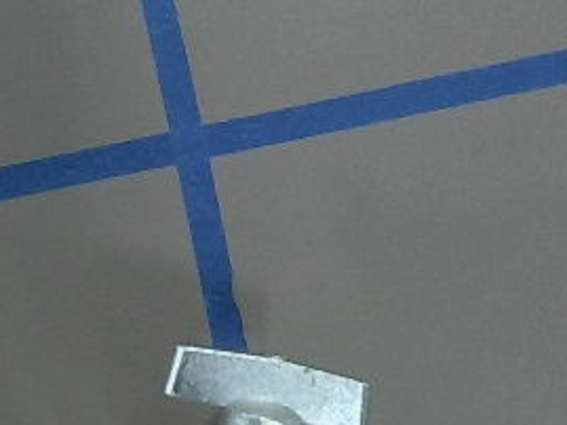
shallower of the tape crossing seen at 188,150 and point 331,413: Point 331,413
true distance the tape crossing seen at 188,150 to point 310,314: 2.4 inches
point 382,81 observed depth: 11.5 inches
